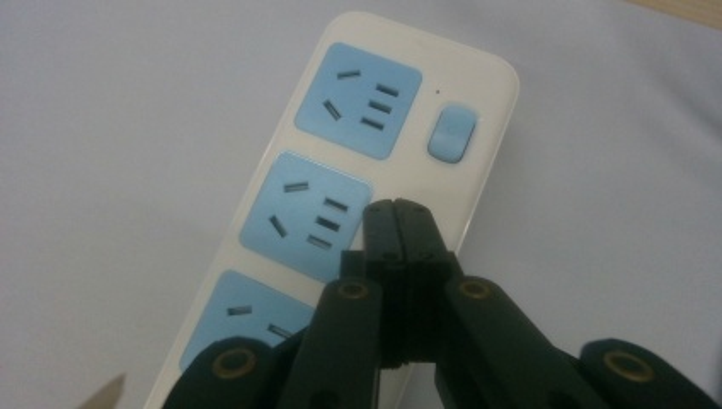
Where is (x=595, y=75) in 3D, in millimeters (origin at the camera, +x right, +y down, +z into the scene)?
(97, -53, 152)

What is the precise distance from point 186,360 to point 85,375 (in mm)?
64

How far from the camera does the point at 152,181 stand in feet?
0.501

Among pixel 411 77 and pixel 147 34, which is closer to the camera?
pixel 411 77

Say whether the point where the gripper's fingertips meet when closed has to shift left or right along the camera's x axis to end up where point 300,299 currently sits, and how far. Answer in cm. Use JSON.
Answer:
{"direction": "left", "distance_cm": 2.7}

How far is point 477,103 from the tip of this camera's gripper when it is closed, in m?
0.049

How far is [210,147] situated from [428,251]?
114 millimetres

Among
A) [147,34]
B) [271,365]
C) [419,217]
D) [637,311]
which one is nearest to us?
[271,365]

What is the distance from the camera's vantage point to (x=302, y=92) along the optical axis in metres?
0.125

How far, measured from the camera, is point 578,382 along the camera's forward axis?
4.9 cm

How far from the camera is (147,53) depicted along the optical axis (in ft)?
0.531

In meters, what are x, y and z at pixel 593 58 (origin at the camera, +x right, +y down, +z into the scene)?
(0.097, -0.061, 0.153)

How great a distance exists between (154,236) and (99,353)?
49 mm

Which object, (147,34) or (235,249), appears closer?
(235,249)

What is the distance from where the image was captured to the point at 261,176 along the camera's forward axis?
0.121 meters

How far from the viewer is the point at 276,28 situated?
0.161 meters

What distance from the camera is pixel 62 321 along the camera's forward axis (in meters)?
0.145

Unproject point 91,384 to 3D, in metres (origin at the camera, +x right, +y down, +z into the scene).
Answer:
(-0.104, 0.069, 0.141)

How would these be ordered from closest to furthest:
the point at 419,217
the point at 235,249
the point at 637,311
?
the point at 419,217, the point at 235,249, the point at 637,311

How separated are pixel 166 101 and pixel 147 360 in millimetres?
106

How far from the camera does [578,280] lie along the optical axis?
140 mm

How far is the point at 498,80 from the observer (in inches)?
4.73

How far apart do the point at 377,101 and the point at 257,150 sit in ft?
0.192

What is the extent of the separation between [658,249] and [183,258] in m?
0.185

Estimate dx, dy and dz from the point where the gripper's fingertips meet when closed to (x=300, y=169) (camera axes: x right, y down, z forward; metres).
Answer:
(-0.028, -0.018, 0.007)

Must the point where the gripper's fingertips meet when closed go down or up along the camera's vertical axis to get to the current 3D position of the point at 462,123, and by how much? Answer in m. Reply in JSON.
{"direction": "up", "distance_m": 0.032}

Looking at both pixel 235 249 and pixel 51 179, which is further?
pixel 51 179
